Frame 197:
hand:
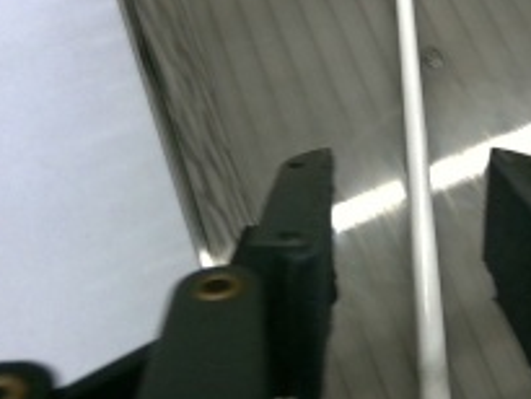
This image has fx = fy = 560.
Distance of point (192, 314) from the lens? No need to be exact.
7 cm
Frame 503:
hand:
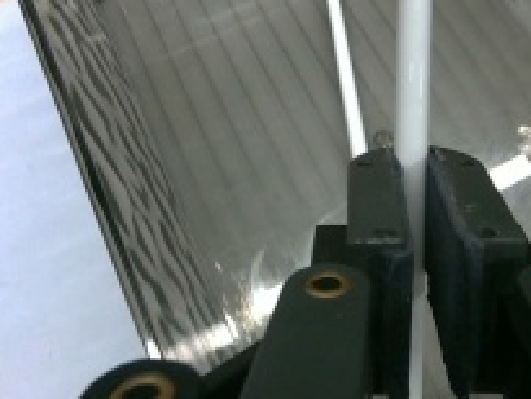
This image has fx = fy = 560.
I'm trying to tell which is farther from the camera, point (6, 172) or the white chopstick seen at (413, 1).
point (6, 172)
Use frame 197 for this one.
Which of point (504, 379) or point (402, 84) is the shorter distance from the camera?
point (504, 379)
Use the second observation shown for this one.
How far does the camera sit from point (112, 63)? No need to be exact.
22 cm
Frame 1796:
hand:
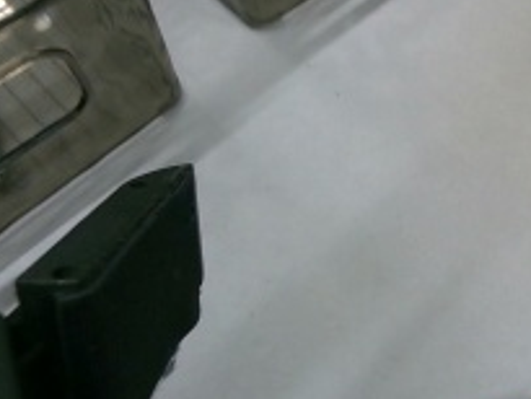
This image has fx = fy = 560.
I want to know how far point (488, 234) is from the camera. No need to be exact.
19 cm
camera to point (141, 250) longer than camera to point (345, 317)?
no
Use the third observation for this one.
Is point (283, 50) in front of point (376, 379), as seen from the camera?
no
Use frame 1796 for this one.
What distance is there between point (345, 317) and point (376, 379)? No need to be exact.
2 cm
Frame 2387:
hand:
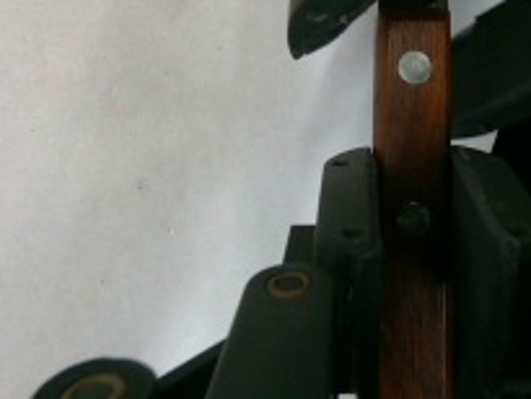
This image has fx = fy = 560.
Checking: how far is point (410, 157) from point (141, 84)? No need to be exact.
9 cm
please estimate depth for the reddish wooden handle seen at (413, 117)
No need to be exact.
8 cm
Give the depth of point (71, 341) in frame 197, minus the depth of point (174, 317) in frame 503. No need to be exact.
7 cm
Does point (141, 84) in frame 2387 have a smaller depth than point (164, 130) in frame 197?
no
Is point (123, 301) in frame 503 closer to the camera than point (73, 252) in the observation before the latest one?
no
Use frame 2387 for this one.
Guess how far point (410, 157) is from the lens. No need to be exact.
9 cm
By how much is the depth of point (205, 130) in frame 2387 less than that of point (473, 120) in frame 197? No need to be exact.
3 cm
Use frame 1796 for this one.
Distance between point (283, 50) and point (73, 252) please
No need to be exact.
18 cm
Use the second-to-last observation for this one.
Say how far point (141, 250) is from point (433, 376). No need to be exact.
13 cm
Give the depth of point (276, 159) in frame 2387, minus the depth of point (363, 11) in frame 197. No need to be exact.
-4 cm
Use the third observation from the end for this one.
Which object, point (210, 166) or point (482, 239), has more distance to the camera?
point (210, 166)
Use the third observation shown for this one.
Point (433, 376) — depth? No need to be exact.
18 cm
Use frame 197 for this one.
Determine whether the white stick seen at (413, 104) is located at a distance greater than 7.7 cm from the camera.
yes
